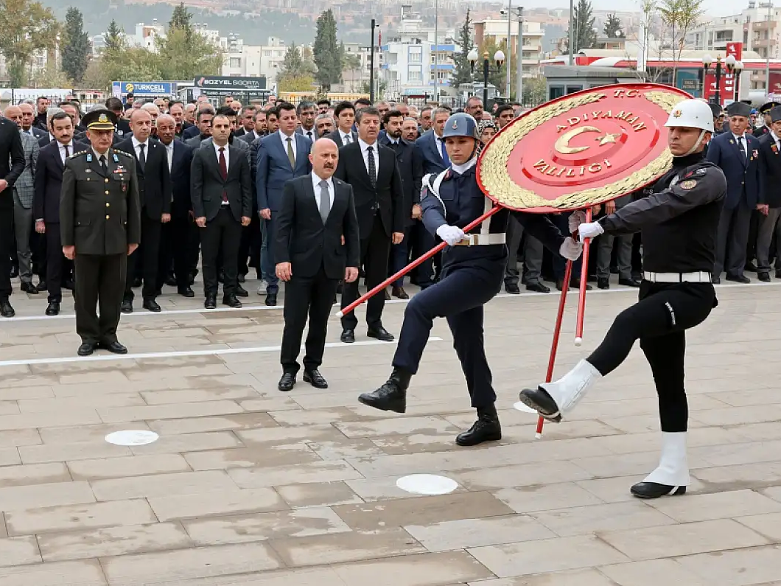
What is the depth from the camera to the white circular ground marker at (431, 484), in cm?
594.5
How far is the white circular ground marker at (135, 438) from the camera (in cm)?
676.2
